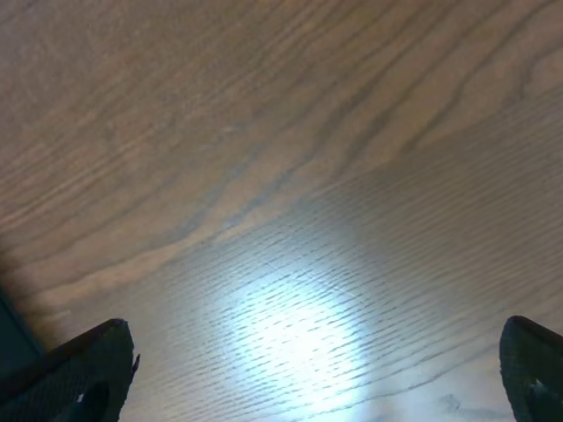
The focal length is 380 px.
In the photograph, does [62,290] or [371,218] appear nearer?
[371,218]

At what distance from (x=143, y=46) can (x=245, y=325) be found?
20.5 centimetres

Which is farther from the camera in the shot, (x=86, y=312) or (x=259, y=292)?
(x=86, y=312)

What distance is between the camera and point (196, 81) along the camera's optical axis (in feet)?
0.811

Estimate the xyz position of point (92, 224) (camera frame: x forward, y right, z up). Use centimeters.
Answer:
(29.1, -13.9, -1.0)

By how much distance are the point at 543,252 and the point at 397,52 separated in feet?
0.525

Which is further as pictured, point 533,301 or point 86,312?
point 86,312

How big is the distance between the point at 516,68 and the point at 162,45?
216 millimetres

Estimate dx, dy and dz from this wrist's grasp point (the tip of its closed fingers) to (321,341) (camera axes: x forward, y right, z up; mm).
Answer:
(188, 23, -63)

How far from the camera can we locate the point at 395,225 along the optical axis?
0.815ft

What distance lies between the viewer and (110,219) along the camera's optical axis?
28.7 cm

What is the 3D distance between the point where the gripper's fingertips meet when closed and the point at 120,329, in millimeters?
47

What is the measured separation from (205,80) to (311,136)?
76 millimetres

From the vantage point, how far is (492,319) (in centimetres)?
25.4

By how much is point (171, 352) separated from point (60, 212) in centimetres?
13.6

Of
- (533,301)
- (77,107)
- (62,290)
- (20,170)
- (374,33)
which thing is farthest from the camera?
(62,290)

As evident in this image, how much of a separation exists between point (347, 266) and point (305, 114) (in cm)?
10.7

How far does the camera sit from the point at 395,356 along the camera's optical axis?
27.5 cm

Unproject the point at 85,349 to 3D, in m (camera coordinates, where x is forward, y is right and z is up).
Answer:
(0.083, -0.041, -0.029)

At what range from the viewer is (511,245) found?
0.237 m

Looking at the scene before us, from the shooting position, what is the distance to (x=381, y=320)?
269 millimetres

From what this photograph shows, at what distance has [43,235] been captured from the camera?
0.988 feet

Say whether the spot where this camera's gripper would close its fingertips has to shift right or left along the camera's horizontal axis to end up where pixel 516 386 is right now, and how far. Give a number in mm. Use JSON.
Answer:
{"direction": "right", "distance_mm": 45}

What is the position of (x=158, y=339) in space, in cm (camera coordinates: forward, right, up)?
(30.9, -9.6, -10.2)

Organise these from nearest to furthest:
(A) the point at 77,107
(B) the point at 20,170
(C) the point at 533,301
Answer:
(C) the point at 533,301
(A) the point at 77,107
(B) the point at 20,170

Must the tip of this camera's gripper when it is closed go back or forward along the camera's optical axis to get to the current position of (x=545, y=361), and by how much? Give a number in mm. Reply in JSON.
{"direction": "back", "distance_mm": 25}

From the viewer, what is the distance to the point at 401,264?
25.5cm
